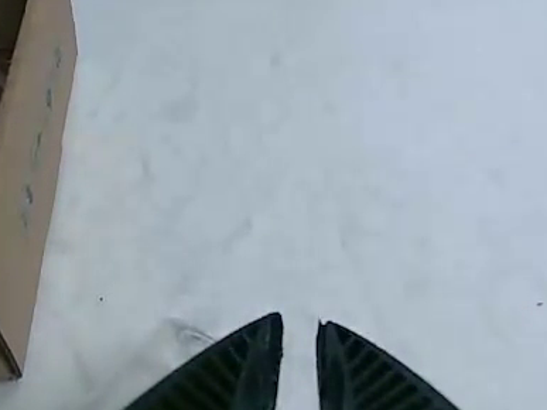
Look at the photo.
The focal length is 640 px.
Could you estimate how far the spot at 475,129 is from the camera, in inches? about 10.4 inches
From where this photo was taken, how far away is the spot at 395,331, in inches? about 8.3 inches
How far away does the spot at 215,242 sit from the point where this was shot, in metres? about 0.227 metres
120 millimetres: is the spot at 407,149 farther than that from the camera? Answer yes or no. yes
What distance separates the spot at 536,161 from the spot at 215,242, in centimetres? about 13.5 centimetres
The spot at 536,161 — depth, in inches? about 10.1 inches
